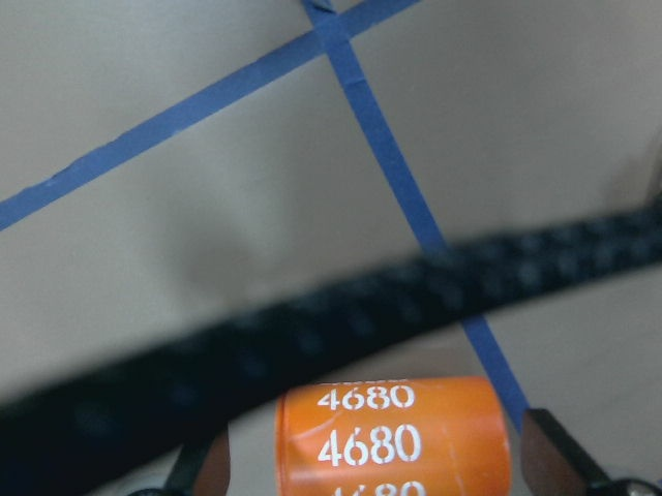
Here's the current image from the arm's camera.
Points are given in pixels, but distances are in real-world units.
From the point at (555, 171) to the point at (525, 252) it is 3.5 cm.
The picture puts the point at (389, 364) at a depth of 20.7 cm.
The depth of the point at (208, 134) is 19.2 cm.
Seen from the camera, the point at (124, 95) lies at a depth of 19.0 cm.
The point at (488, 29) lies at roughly 18.6 cm from the camera.
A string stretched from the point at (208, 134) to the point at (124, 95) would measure 3.6 cm.
